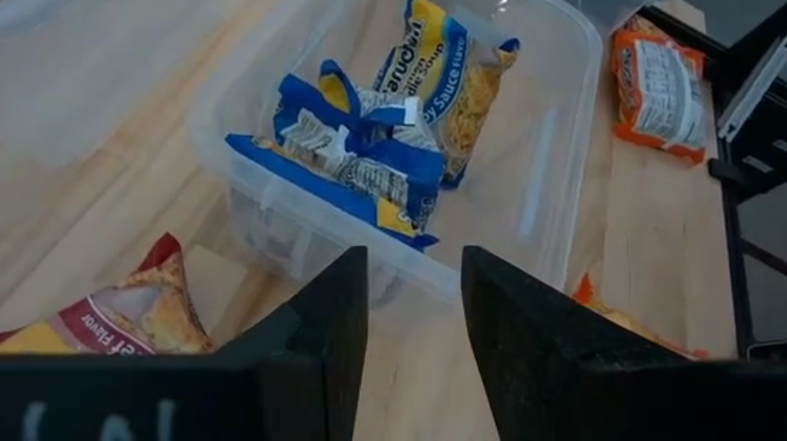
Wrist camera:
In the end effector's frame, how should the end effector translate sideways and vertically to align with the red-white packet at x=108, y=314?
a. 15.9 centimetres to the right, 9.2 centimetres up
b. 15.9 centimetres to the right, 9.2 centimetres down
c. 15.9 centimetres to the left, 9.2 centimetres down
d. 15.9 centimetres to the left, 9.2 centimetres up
c

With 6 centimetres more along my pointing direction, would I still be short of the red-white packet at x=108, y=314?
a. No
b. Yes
b

